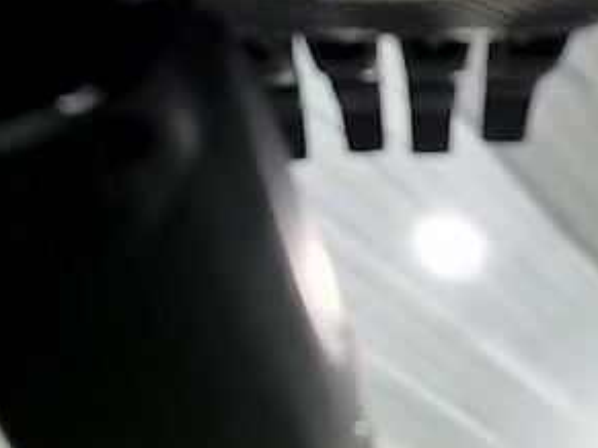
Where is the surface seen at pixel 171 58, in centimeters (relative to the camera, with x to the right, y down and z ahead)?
(-1.1, -1.5, 5.8)

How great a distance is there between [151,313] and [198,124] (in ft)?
0.058

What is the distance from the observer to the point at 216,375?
2.57 inches

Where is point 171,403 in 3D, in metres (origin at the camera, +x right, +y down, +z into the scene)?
(-0.012, 0.017, 0.065)

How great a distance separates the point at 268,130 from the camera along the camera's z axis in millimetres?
69

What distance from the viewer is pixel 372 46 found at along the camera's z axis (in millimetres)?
121

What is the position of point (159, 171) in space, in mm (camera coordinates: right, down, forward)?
(-12, -5, 58)

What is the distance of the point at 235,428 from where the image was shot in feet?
0.224

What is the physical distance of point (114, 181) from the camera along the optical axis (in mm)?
57

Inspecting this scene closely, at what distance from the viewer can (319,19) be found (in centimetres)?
7.5

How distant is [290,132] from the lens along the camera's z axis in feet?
0.491

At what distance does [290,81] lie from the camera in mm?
134

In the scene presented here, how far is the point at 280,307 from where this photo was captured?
6.8 centimetres
